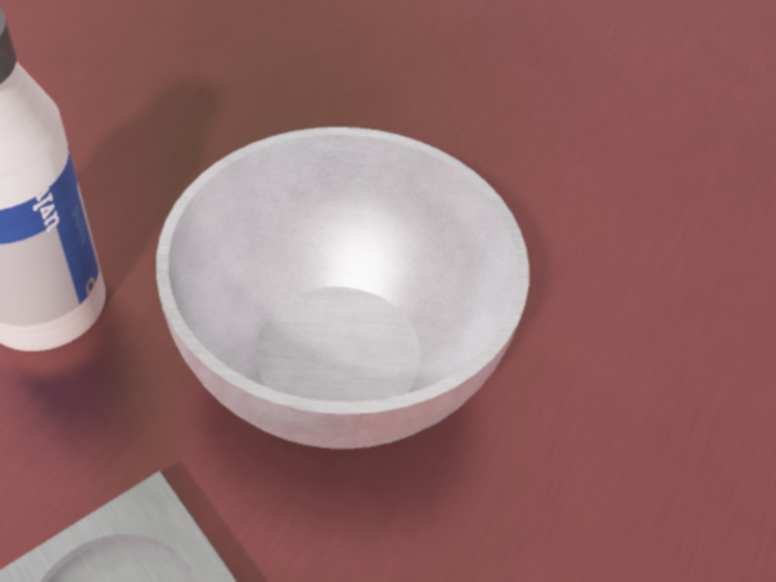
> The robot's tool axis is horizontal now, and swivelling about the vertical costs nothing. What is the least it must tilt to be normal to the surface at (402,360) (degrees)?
90
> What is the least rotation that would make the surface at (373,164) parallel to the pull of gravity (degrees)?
7
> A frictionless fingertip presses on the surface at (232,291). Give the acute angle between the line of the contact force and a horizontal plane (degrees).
38
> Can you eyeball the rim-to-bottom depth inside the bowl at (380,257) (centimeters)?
5.4
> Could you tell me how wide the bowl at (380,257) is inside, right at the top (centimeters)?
10.9
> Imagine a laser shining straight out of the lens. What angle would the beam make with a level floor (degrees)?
52
